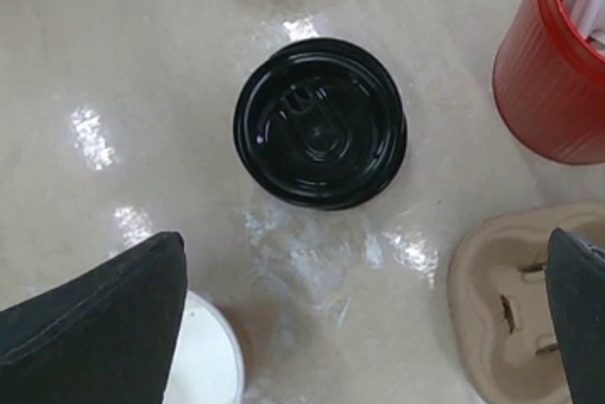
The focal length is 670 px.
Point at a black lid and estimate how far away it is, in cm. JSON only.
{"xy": [318, 114], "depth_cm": 37.5}
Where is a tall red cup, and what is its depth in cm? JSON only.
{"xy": [573, 105], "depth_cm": 31.4}
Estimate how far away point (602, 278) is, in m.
0.114
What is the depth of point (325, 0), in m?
0.433
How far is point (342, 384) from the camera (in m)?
0.390
